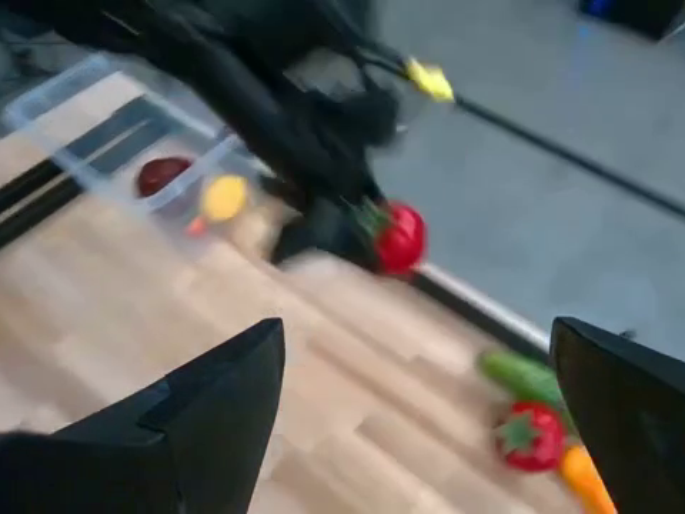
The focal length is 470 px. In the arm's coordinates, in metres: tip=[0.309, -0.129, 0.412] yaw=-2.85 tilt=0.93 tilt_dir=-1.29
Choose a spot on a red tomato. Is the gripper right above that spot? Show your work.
Red tomato: at (531, 433)
Where the gripper would land: (391, 505)
Error right in the picture ~ 0.134 m
Error up in the picture ~ 0.056 m
Picture right, in the arm's axes = (cos(yaw), sin(yaw)) = (cos(-2.85), sin(-2.85)) = (-0.958, -0.287)
Picture up, in the arm's axes = (-sin(yaw), cos(yaw)) = (0.287, -0.958)
Move = error right * picture right + error up * picture up = 0.134 * (-0.958, -0.287) + 0.056 * (0.287, -0.958) = (-0.112, -0.092) m
Target = tip + move = (0.309, -0.129) + (-0.112, -0.092) = (0.197, -0.221) m
Distance to move = sqrt((-0.112)**2 + (-0.092)**2) = 0.145 m
Lined up (within 0.02 m)? 0.145 >= 0.02, so no
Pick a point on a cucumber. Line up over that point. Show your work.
Cucumber: at (524, 377)
Where the gripper would land: (391, 505)
Error right in the picture ~ 0.145 m
Error up in the picture ~ 0.120 m
Picture right, in the arm's axes = (cos(yaw), sin(yaw)) = (cos(-2.85), sin(-2.85)) = (-0.958, -0.287)
Picture up, in the arm's axes = (-sin(yaw), cos(yaw)) = (0.287, -0.958)
Move = error right * picture right + error up * picture up = 0.145 * (-0.958, -0.287) + 0.120 * (0.287, -0.958) = (-0.104, -0.157) m
Target = tip + move = (0.309, -0.129) + (-0.104, -0.157) = (0.205, -0.286) m
Distance to move = sqrt((-0.104)**2 + (-0.157)**2) = 0.188 m
Already lined up (within 0.02 m)? 0.188 >= 0.02, so no
